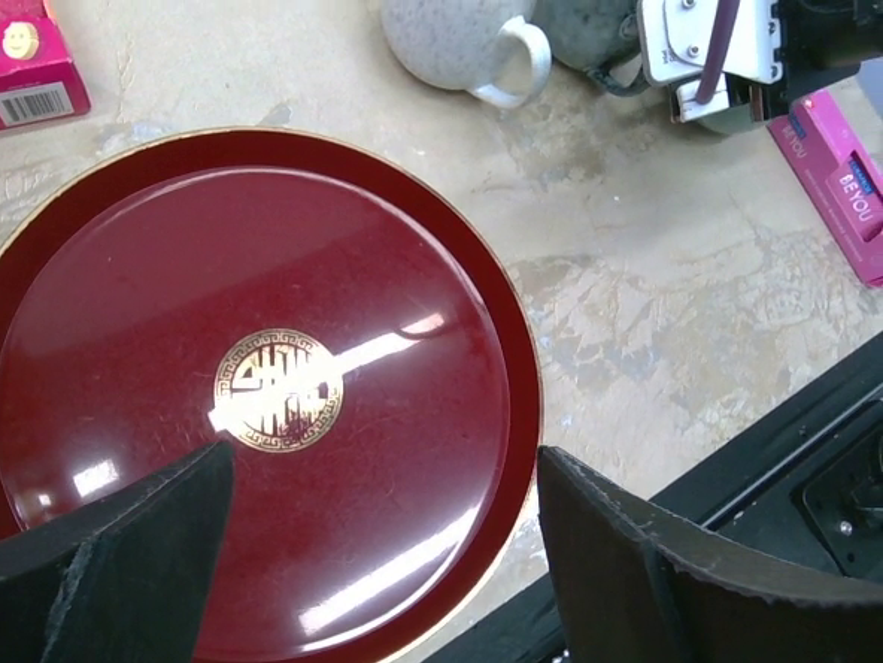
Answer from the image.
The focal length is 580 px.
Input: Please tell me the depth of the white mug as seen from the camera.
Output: The white mug sits about 35.4 centimeters away.
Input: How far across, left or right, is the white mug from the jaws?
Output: Roughly 3.4 centimeters to the right.
